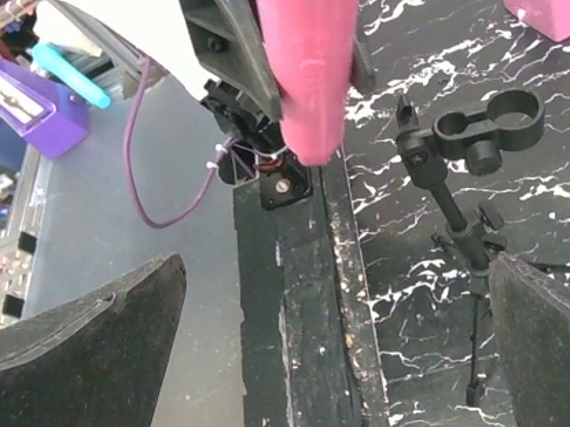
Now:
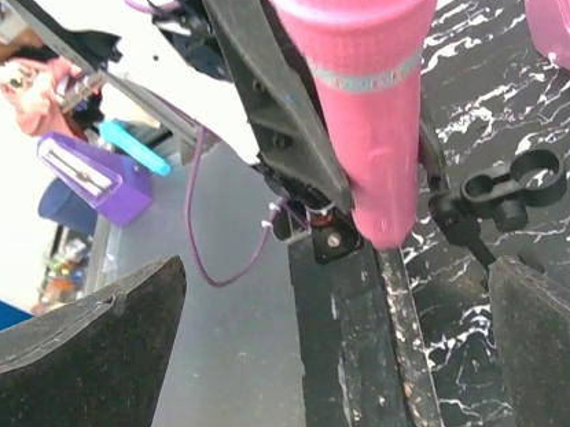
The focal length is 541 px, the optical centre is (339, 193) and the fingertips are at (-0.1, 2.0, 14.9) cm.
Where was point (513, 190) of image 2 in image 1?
[487, 130]
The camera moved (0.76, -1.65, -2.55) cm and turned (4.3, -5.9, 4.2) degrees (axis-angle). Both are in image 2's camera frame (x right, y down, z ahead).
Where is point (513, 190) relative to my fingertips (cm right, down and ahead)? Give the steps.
Match in image 1: (487, 130)
Lens distortion: small
With the camera's turn undone = (487, 130) rotated by (-4.3, 5.9, -4.2) degrees = (544, 156)
Shift in y = 156 - 190 = -34 px
Pixels from centre = 156 - 193 = -37 px
Depth = (focal length * move down - pixels from centre * move ahead) / shift = (541 * (-1.65) - (-37) * (-2.55)) / (-34) = (-892.65 - 94.35) / (-34) = -987 / (-34) = 29.0 cm
Right of the camera = (x - centre x) * depth / focal length = (513 - 339) * 29.0 / 541 = 9.3 cm
Down from the camera = (y - centre y) * depth / focal length = (190 - 193) * 29.0 / 541 = -0.2 cm
Offset = (right, down, depth) - fingertips = (9.3, -0.2, 29.0) - (-0.1, 2.0, 14.9) = (9.4, -2.2, 14.1) cm
Would closing now pinch that exact spot? no
